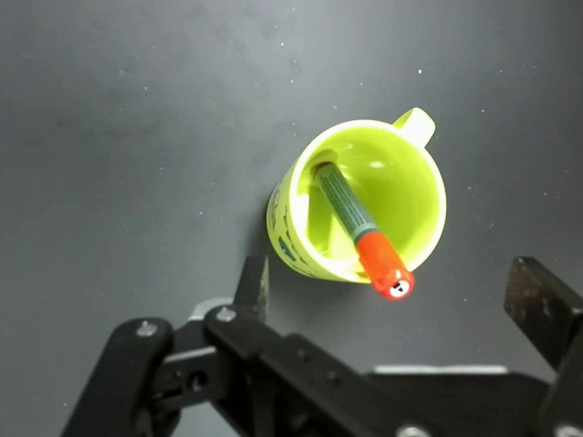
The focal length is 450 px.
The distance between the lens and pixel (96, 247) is 292mm.
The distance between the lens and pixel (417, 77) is 352mm.
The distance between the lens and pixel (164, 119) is 310mm.
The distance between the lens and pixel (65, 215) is 291mm.
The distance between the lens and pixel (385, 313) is 325mm.
